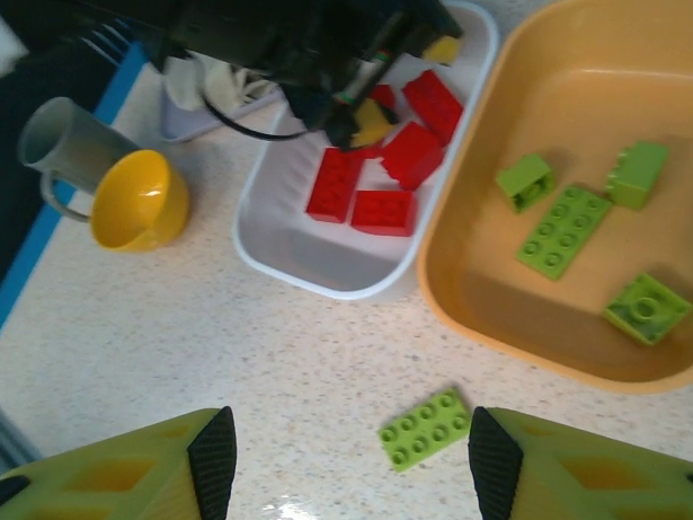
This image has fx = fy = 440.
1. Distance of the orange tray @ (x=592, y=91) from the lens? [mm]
330mm
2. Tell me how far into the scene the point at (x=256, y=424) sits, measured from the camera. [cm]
36.6cm
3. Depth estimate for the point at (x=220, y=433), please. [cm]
8.4cm
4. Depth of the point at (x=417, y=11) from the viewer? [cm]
25.8cm
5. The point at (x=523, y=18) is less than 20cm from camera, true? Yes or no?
no
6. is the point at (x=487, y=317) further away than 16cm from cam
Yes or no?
yes
